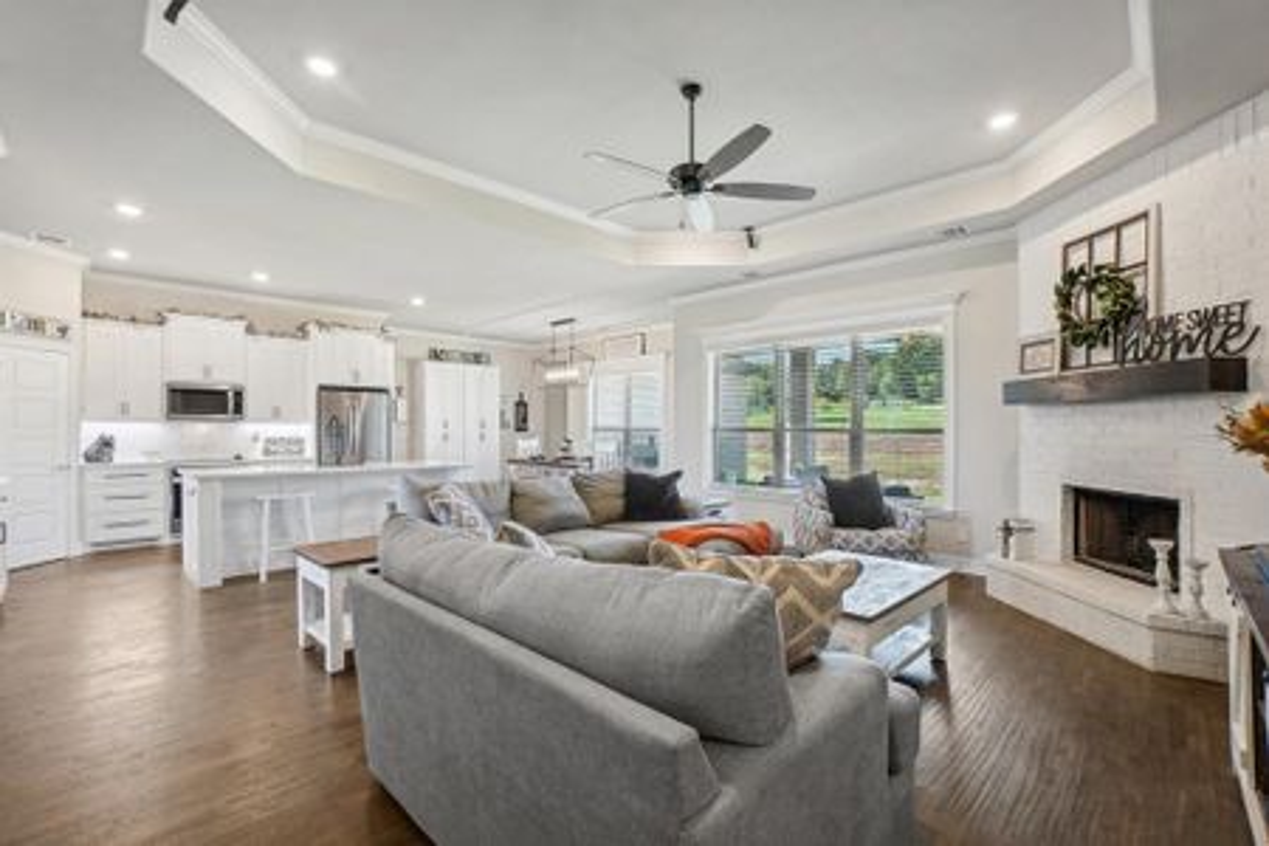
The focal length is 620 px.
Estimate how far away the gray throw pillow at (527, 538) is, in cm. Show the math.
Endpoints: (496, 530), (556, 550)
Actual size: about 25.8 cm
Size in pixels = sqrt((556 - 496)^2 + (550 - 530)^2) = 63 px
Depth = focal length * actual size / size in pixels = 620 * 25.8 / 63 = 253.9 cm
